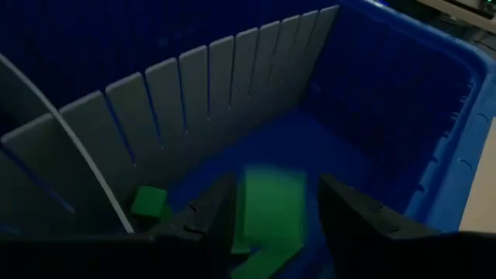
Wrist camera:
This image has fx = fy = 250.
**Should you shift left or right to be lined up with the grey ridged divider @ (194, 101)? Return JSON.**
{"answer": "left"}

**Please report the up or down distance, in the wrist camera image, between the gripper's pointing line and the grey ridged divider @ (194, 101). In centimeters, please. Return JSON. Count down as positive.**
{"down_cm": -0.5}

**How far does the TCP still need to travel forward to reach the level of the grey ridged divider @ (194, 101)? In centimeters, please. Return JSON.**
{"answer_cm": 14.6}

